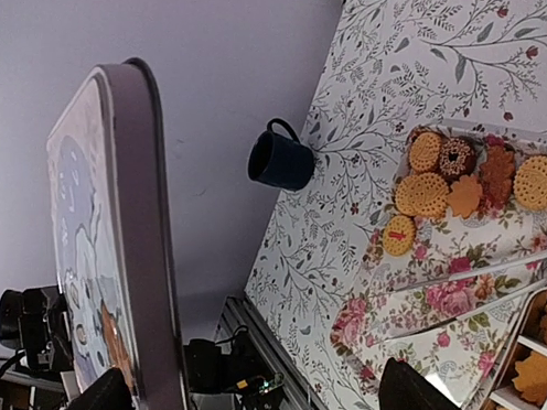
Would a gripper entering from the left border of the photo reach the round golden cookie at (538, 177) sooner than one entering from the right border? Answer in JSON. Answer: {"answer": "no"}
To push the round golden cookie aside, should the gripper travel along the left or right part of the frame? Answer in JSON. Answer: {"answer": "right"}
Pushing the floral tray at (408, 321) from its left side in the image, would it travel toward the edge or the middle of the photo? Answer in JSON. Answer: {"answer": "the edge"}
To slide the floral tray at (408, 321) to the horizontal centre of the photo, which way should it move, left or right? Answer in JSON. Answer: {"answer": "left"}
